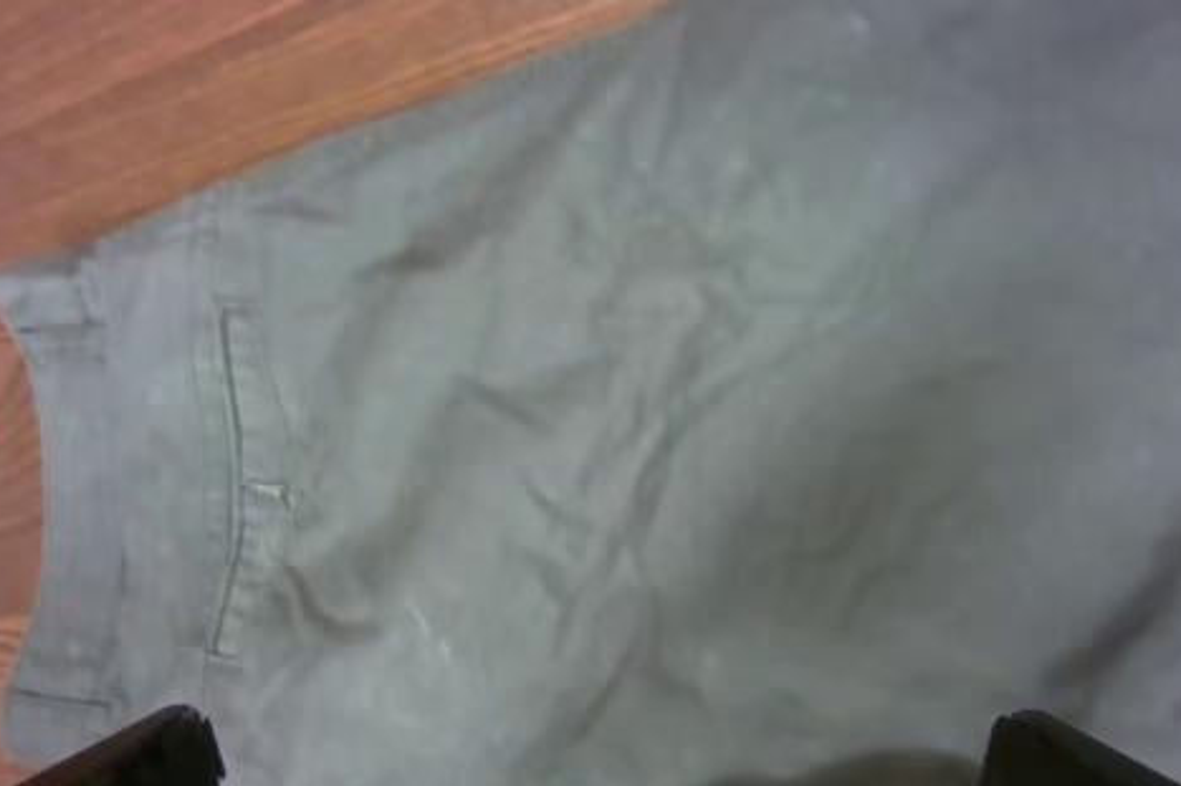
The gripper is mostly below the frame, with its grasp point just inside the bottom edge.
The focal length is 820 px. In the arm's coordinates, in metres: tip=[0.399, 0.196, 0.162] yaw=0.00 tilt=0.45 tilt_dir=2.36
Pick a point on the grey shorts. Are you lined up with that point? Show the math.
Grey shorts: at (754, 405)
Where the gripper would land: (780, 505)
Error right in the image ≈ -0.009 m
Error up in the image ≈ 0.031 m
Image right, in the arm's axes = (cos(yaw), sin(yaw)) = (cos(0.00), sin(0.00)) = (1.000, 0.000)
Image up, in the arm's axes = (-sin(yaw), cos(yaw)) = (0.000, 1.000)
Move = error right * image right + error up * image up = -0.009 * (1.000, 0.000) + 0.031 * (0.000, 1.000) = (-0.009, 0.031) m
Target = tip + move = (0.399, 0.196) + (-0.009, 0.031) = (0.390, 0.227) m
Distance to move = sqrt((-0.009)^2 + 0.031^2) = 0.032 m
Lined up (within 0.02 m)? 0.032 >= 0.02, so no
